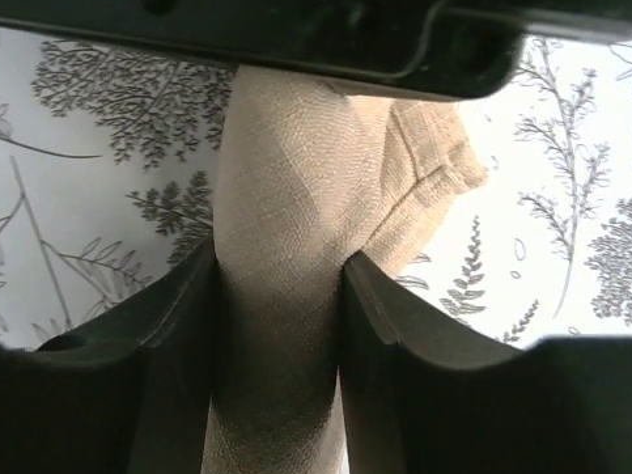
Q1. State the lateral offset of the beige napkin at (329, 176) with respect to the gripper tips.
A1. 13 mm right

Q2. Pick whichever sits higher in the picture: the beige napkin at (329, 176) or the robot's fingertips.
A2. the beige napkin at (329, 176)

